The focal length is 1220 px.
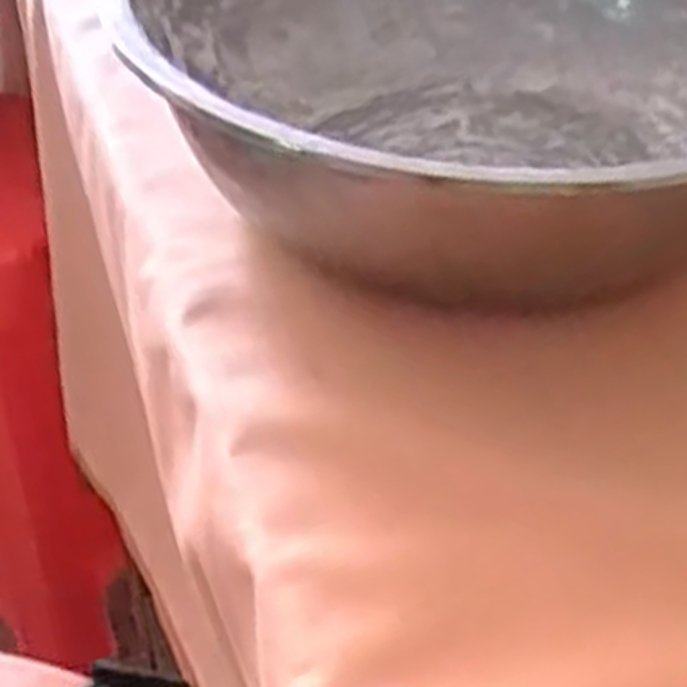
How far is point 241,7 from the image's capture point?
0.660m

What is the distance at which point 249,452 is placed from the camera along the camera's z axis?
46.8cm

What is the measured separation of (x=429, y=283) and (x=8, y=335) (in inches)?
21.48

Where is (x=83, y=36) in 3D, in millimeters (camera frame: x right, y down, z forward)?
(-149, -176, 734)

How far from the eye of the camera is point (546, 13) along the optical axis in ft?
2.316

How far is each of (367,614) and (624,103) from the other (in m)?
0.400

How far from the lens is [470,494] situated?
0.446 metres

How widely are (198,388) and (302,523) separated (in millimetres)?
91

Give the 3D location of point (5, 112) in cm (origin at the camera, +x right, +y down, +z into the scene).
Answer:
(-29.3, -20.0, 111.1)

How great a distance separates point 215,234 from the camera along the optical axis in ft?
1.892

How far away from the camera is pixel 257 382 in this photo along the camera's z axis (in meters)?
0.499

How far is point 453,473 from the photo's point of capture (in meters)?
0.455

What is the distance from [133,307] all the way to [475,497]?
20.8 centimetres

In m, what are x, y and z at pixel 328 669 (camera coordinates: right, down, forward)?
(-0.005, 0.105, 0.388)

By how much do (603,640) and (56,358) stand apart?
675 mm

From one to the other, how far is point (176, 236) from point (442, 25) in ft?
0.783

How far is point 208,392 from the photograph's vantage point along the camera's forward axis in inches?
19.58

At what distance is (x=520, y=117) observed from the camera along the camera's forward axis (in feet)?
2.231
